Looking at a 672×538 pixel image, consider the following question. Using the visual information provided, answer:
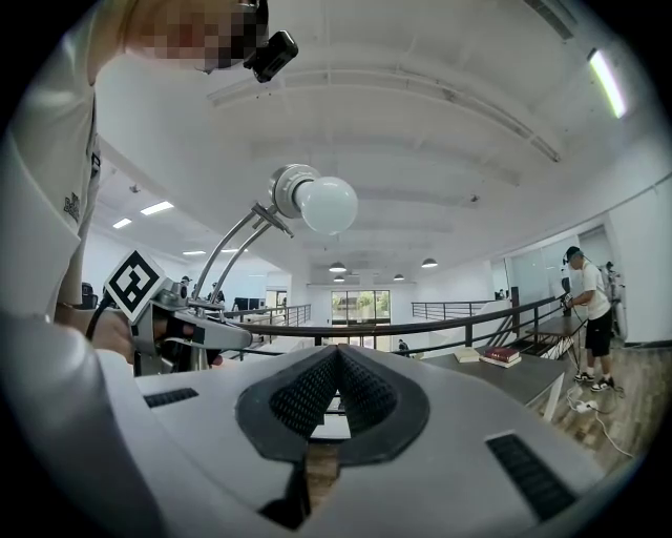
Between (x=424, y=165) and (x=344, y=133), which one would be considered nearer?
(x=344, y=133)

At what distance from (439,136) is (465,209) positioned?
3012mm

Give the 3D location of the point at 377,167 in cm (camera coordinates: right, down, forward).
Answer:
(79.9, -200.8, 281.9)

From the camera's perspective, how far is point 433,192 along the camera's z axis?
11.211 ft

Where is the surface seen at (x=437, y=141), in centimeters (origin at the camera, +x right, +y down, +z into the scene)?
(169.9, -215.6, 200.4)

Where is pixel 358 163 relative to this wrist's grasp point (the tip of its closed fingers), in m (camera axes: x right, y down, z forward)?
(0.414, -2.074, 2.625)

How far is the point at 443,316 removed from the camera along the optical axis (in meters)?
5.626

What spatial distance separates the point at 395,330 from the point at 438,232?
551.7 cm

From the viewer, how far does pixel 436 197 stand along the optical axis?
11.636ft

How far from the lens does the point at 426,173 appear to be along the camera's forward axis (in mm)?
2834

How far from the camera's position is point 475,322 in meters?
1.220

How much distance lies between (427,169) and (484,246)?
3157 mm

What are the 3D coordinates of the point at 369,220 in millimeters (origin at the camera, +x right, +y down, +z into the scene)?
(992, -1500, 4821)

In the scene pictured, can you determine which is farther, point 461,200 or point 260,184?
point 461,200

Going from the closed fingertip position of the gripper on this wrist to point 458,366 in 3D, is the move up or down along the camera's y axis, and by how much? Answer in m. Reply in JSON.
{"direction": "down", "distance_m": 0.640}

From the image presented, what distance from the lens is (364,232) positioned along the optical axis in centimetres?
557.0

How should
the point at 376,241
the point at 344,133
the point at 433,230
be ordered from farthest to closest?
1. the point at 376,241
2. the point at 433,230
3. the point at 344,133

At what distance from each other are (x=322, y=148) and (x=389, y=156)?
3.899ft

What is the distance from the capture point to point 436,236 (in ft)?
18.475

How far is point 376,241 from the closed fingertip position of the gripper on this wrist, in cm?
642.9

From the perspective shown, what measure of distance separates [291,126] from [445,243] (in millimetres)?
6450

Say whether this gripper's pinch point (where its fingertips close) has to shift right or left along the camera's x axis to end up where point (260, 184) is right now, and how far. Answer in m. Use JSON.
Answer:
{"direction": "left", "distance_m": 1.624}

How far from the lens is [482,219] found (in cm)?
371.5

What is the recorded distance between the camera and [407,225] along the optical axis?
16.545 ft

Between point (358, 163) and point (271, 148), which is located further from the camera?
point (358, 163)

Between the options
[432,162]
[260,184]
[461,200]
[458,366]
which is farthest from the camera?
[461,200]

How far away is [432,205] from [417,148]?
2.133m
